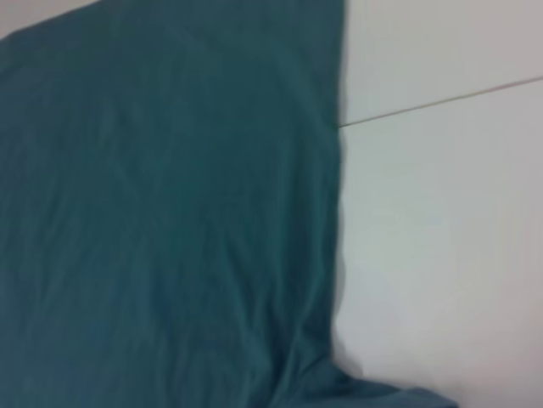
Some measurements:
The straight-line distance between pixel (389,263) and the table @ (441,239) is 3.3 cm.
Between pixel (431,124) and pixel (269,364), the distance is 18.4 cm.
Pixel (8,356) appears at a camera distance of 39.1 cm.
